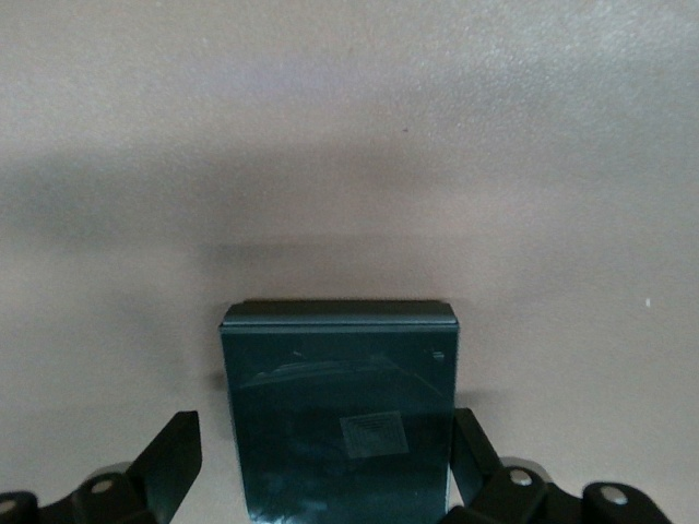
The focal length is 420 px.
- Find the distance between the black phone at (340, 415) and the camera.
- 128mm.
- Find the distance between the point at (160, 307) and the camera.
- 140mm.
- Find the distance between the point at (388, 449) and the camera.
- 131mm.
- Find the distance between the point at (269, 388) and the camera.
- 125mm.
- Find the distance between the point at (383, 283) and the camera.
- 134mm.
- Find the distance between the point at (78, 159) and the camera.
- 126mm.
